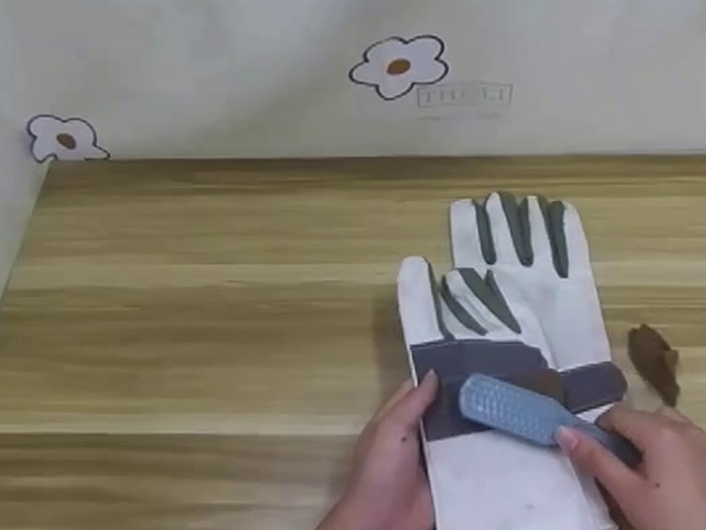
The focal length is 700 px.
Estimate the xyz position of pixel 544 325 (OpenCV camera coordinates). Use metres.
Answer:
(0.173, 0.055, 0.623)

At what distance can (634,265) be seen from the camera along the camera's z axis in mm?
665

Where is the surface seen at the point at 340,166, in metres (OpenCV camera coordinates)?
(-0.013, -0.109, 0.781)

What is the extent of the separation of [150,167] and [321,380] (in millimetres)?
325

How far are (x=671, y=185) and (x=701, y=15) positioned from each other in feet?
0.675

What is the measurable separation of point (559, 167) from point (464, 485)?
381 mm

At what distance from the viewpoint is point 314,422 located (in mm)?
635

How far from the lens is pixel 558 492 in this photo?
496 mm

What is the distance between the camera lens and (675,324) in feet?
2.081

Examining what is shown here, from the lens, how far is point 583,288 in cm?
65.7

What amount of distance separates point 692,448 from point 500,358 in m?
0.151

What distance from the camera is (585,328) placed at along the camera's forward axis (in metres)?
0.635

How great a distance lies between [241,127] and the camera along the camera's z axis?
2.383 ft

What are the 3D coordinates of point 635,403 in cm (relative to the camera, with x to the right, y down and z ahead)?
(25.0, 12.2, 60.9)

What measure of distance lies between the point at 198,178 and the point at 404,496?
1.458 feet

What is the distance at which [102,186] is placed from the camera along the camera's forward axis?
30.88 inches

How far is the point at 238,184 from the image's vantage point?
77.3cm
